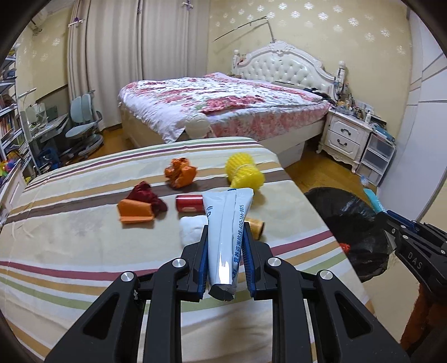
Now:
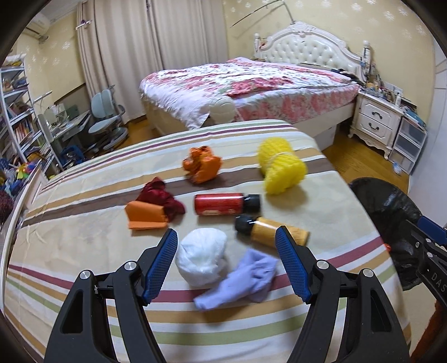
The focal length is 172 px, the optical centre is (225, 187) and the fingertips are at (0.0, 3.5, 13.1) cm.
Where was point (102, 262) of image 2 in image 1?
[96, 252]
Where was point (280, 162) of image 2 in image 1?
[242, 171]
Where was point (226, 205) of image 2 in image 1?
[201, 204]
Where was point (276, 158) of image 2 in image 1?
[240, 169]
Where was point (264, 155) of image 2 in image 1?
[230, 167]
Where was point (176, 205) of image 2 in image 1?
[160, 203]
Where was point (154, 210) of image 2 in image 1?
[143, 206]
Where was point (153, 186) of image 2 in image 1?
[142, 188]
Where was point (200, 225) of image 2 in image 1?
[180, 219]
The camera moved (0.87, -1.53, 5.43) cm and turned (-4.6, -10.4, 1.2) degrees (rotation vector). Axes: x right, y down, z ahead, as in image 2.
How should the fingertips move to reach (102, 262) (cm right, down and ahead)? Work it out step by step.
In image 1: (96, 252)
Lens distortion: large, but it mostly cancels out here
Corrected for the turn = (96, 252) rotated by (4.6, 10.4, -1.2) degrees = (143, 233)
Parallax in x = 143 - 102 = 41 px
Pixels from centre = 143 - 225 = -82 px
Depth = (focal length * move right - pixels from centre * move ahead) / parallax = (172 * 0.87 - (-82) * 5.43) / 41 = (149.64 - (-445.26)) / 41 = 594.9 / 41 = 14.5 cm
Right of the camera: about -14.3 cm
Down from the camera: about 8.6 cm
From the fingertips = (right, down, depth) - fingertips = (-14.3, 8.6, 14.5) - (0.0, 3.5, 13.1) = (-14.3, 5.1, 1.4) cm
Between the fingers? no
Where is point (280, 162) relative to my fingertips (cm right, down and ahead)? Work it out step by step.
In image 1: (242, 171)
Lens distortion: small
Corrected for the turn = (242, 171) rotated by (4.6, 10.4, -1.2) degrees = (274, 155)
Parallax in y = 155 - 162 = -7 px, too small to triangulate
Estimated depth: about 17.9 cm
Right of the camera: about 5.9 cm
Down from the camera: about -2.8 cm
From the fingertips = (right, down, depth) - fingertips = (5.9, -2.8, 17.9) - (0.0, 3.5, 13.1) = (5.9, -6.3, 4.8) cm
Between the fingers? no
